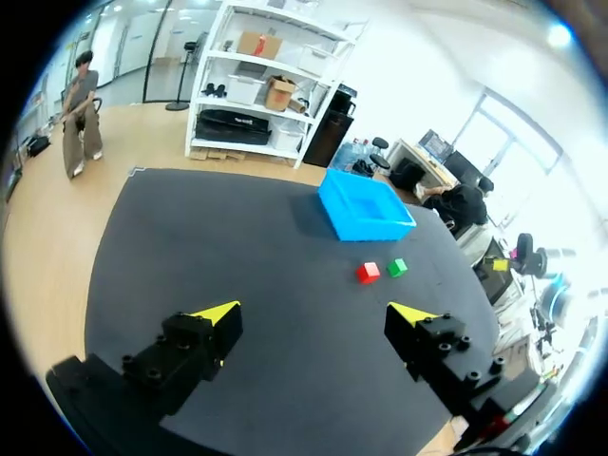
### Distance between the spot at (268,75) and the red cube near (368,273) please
1.844 meters.

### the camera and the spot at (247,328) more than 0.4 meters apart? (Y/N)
N.

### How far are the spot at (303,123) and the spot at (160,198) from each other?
1.937 meters.

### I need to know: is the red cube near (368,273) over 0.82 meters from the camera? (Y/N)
N.

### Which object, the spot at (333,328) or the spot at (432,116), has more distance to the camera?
The spot at (432,116).

